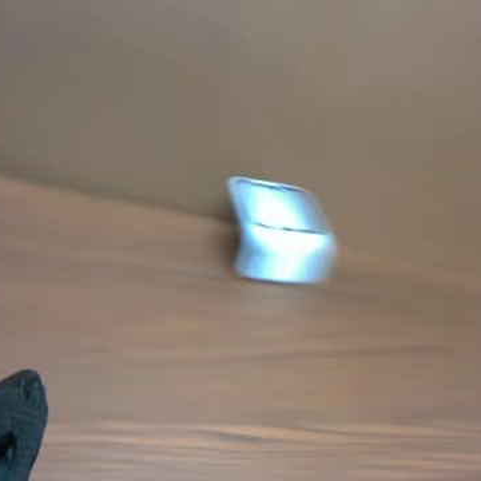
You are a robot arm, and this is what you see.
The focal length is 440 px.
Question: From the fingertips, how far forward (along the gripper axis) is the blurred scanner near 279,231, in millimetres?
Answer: about 398 millimetres

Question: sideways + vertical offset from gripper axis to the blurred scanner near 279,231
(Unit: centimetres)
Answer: right 2.0 centimetres and down 14.4 centimetres

